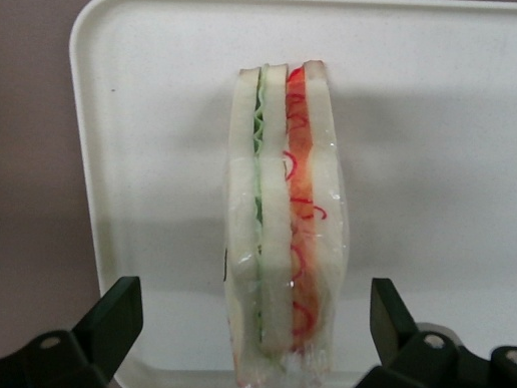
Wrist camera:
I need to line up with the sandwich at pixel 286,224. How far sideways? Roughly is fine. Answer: 0.01m to the right to line up with the sandwich at pixel 286,224.
